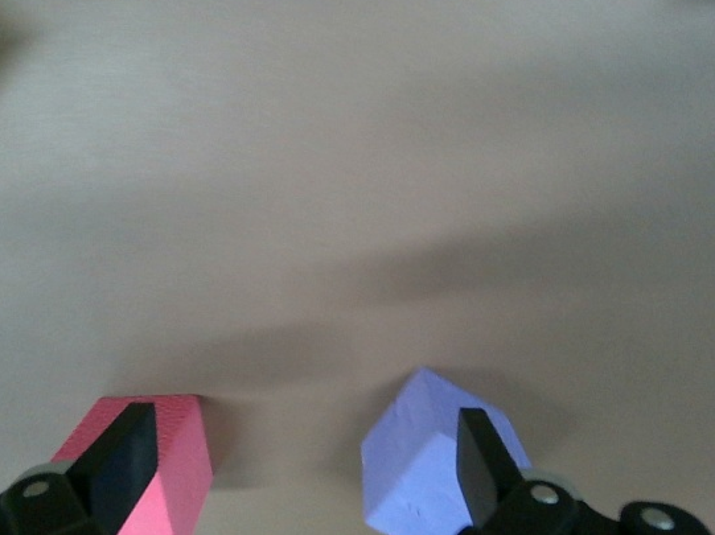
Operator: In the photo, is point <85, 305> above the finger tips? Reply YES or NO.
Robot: YES
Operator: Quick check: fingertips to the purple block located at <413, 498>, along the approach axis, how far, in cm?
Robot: Roughly 6.7 centimetres
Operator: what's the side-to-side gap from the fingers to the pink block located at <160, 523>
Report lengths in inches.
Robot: Left by 3.0 inches
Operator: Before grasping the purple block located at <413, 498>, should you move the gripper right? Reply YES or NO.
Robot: YES
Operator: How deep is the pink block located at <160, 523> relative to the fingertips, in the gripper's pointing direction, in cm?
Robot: Roughly 7.7 centimetres
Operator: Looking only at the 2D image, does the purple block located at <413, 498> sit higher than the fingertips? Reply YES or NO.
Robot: NO
